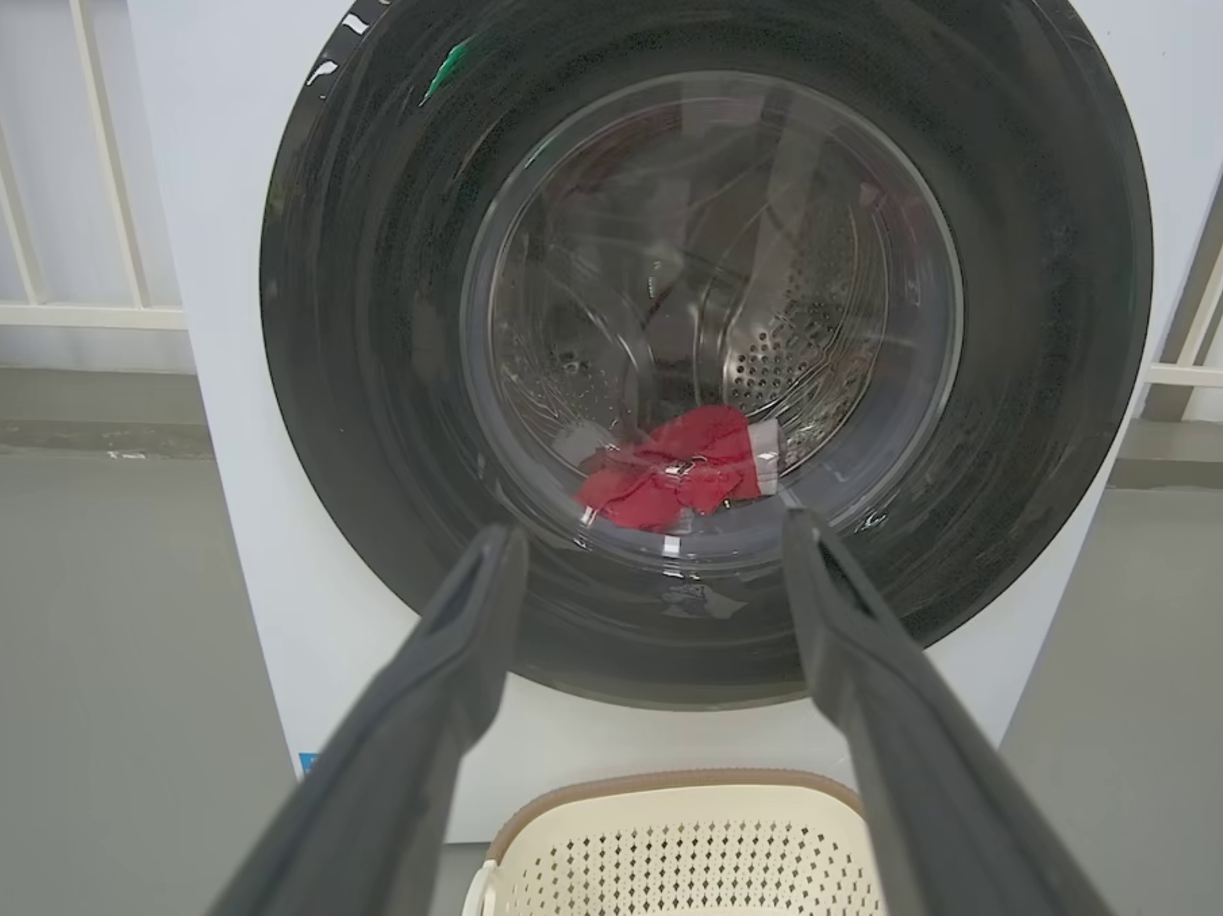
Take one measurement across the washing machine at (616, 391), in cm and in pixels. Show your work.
True span ≈ 49.2 cm
Edges: (203, 391), (1134, 391)
Apparent span = 1134 − 203 = 931 px
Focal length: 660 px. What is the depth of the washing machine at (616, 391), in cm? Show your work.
Distance from the camera = focal length × true span / apparent span = 660 × 49.2 / 931 = 34.9 cm
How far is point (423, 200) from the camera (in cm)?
30.6
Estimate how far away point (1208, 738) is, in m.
0.69
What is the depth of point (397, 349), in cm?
33.4
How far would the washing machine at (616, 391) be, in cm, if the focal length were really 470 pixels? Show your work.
Distance from the camera = focal length × true span / apparent span = 470 × 49.2 / 931 = 24.8 cm
